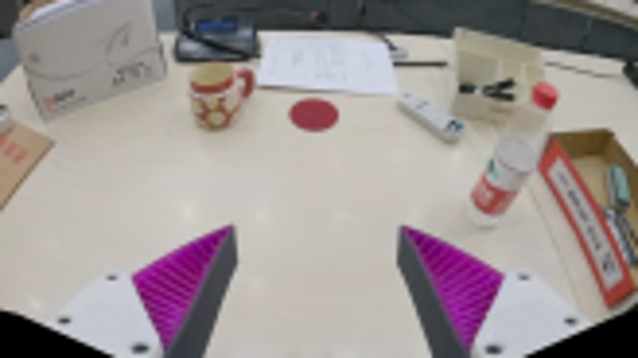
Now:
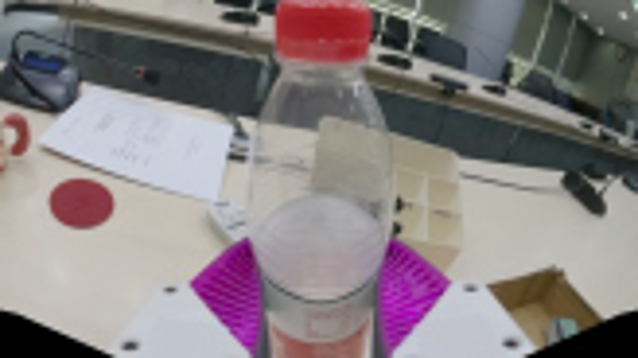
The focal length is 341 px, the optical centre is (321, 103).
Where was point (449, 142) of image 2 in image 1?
[532, 34]
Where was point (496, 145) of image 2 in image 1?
[573, 34]
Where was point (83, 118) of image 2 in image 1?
[278, 58]
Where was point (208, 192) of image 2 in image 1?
[391, 90]
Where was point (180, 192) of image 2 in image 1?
[375, 93]
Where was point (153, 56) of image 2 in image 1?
out of view
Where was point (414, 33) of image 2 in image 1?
out of view
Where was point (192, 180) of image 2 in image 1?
[378, 84]
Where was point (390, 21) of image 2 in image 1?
out of view
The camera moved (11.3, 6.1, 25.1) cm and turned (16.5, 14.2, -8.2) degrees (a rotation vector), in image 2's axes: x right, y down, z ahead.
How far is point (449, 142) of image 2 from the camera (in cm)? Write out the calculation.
Match in image 1: (532, 34)
Lens distortion: too large to triangulate
Depth by eye ≈ 257.4 cm
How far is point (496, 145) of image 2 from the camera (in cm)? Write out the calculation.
Match in image 1: (573, 34)
Lens distortion: too large to triangulate
Depth by eye ≈ 278.8 cm
